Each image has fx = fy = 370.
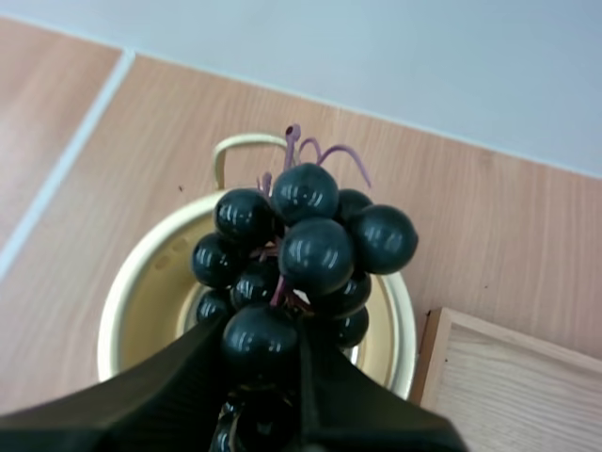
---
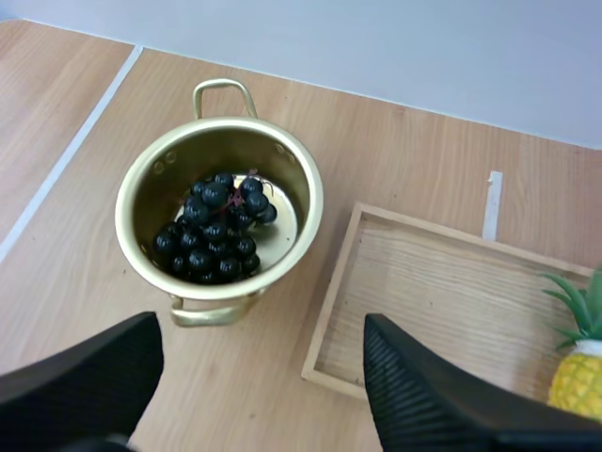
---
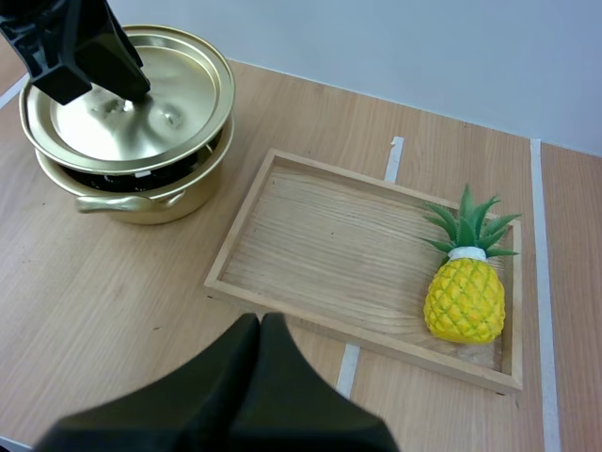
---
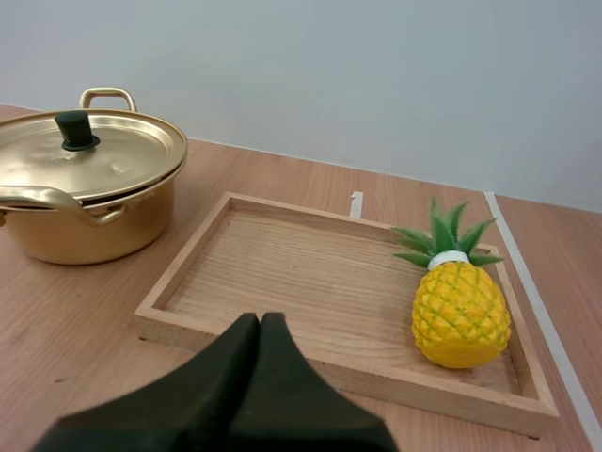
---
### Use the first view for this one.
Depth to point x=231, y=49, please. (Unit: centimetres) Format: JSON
{"result_cm": 32.5}

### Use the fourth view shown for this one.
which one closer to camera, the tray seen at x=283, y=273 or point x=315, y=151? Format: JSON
{"result": "tray seen at x=283, y=273"}

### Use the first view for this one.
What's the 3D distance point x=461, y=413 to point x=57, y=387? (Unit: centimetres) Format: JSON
{"result_cm": 32.0}

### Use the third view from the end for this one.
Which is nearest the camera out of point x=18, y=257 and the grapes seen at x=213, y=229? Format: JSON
{"result": "grapes seen at x=213, y=229"}

